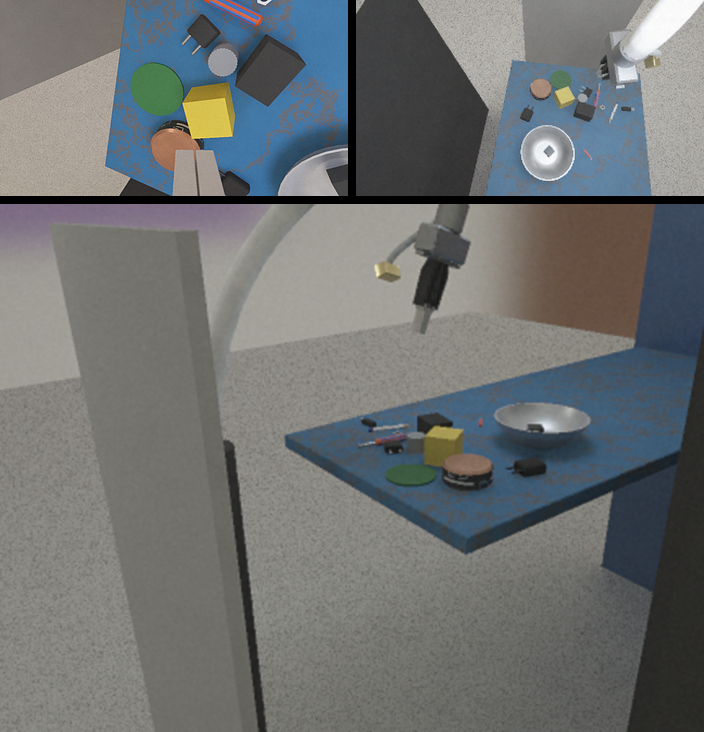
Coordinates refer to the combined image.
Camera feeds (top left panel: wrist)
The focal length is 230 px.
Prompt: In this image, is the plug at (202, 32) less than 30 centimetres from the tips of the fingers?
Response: Yes.

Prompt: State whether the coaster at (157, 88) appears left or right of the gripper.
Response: Left.

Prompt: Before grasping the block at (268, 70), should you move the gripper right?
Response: Yes.

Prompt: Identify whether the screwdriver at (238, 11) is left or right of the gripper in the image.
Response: Right.

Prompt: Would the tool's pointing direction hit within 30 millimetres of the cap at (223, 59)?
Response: No.

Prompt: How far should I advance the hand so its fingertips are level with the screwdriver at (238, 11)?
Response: 0.204 metres.

